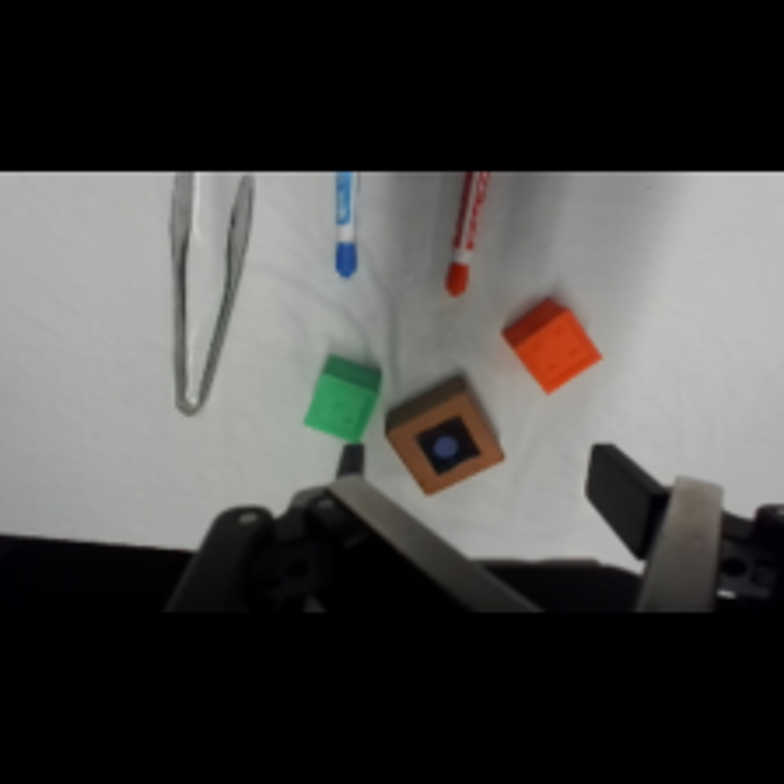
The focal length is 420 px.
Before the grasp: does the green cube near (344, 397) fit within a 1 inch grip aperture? Nope.
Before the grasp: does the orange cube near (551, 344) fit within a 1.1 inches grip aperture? Nope.
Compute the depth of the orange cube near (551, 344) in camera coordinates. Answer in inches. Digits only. 14.6
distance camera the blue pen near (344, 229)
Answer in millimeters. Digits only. 368
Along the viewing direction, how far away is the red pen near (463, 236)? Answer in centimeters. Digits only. 36.4
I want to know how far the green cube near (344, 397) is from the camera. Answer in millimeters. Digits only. 405
